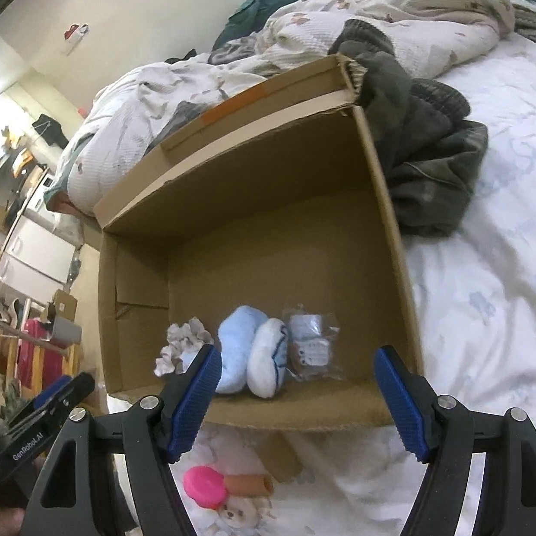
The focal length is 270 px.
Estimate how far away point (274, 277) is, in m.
0.257
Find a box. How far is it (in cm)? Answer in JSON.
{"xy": [276, 216], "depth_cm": 26.6}
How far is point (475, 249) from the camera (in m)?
0.209
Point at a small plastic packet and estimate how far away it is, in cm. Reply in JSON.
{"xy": [312, 331], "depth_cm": 22.8}
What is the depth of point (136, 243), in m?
0.279
